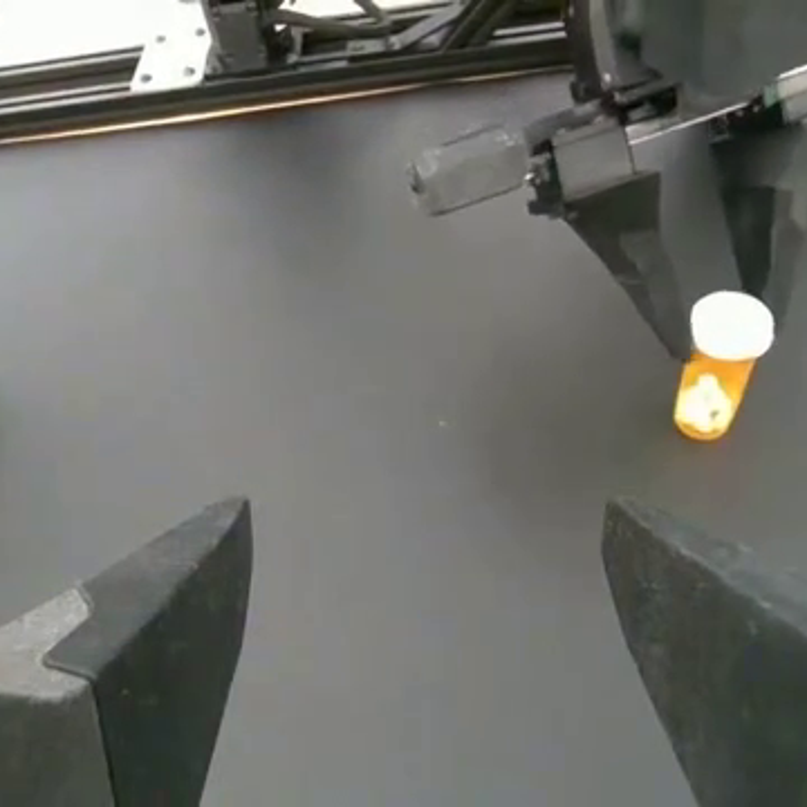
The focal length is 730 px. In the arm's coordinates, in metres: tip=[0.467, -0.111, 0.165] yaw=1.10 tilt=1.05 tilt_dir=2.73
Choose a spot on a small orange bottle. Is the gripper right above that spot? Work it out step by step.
Small orange bottle: pixel (731, 321)
Where the gripper would land: (446, 797)
Error right in the image ~ 0.114 m
Error up in the image ~ 0.134 m
Image right, in the arm's axes = (cos(yaw), sin(yaw)) = (cos(1.10), sin(1.10)) = (0.454, 0.891)
Image up, in the arm's axes = (-sin(yaw), cos(yaw)) = (-0.891, 0.454)
Move = error right * image right + error up * image up = 0.114 * (0.454, 0.891) + 0.134 * (-0.891, 0.454) = (-0.068, 0.162) m
Goal = tip + move = (0.467, -0.111) + (-0.068, 0.162) = (0.399, 0.051) m
Distance to move = sqrt((-0.068)**2 + 0.162**2) = 0.176 m
Lined up (within 0.02 m)? 0.176 >= 0.02, so no
